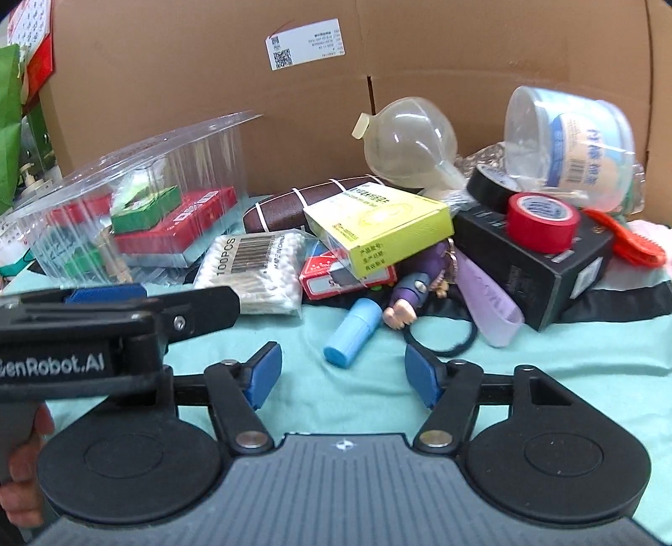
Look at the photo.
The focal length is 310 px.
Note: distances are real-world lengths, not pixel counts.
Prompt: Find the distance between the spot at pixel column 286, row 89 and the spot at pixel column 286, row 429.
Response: 30.6 cm.

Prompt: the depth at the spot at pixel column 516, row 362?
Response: 14.7 cm.

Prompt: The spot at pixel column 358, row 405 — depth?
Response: 14.4 cm.

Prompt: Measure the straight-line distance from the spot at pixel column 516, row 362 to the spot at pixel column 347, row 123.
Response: 26.6 cm.

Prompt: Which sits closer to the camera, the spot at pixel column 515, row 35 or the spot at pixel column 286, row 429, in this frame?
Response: The spot at pixel column 286, row 429.

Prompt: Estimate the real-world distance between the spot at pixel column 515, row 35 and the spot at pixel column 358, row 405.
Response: 33.1 cm.

